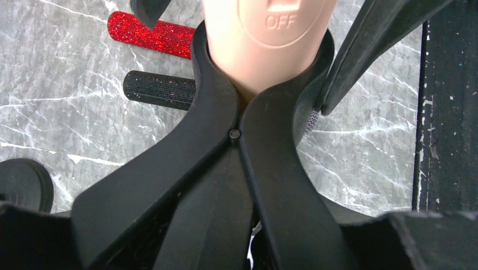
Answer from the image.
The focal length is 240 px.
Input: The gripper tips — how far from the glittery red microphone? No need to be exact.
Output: 0.23 m
